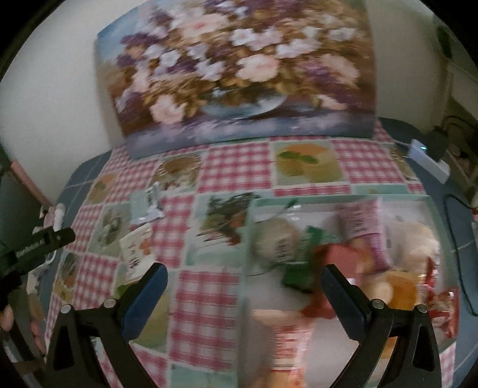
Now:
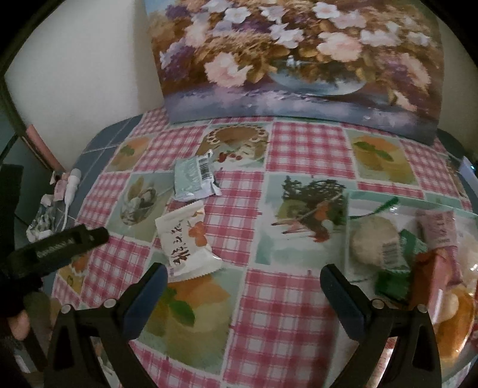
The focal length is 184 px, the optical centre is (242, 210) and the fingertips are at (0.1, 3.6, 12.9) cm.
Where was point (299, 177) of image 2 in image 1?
[222, 195]
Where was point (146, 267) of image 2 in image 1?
[115, 276]
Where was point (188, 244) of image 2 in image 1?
[138, 255]
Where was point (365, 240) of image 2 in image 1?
[263, 239]
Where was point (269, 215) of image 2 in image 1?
[195, 228]
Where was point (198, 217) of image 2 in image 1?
[146, 235]
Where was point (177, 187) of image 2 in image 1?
[132, 214]
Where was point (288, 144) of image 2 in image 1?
[217, 167]
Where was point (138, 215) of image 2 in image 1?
[109, 238]
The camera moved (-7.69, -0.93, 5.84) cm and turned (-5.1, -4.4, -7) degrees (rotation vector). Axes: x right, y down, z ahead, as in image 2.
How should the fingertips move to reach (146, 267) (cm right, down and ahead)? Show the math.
Same point in image 1: (115, 276)
Lens distortion: too large to triangulate
Depth ≈ 19.3 cm
Right of the camera ≈ -11.5 cm
Down from the camera ≈ 7.0 cm
Offset = (right, down, depth) - fingertips = (-11.5, 7.0, 19.3) - (0.1, 3.6, 12.9) = (-11.6, 3.4, 6.4) cm
Between the fingers? no
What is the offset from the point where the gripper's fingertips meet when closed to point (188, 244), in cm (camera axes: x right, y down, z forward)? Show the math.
Same point in image 1: (138, 255)
Lens distortion: too large to triangulate
Depth ≈ 17.7 cm
Right of the camera ≈ -5.4 cm
Down from the camera ≈ 3.5 cm
Offset = (right, down, depth) - fingertips = (-5.4, 3.5, 17.7) - (0.1, 3.6, 12.9) = (-5.5, -0.1, 4.8) cm
Between the fingers? no
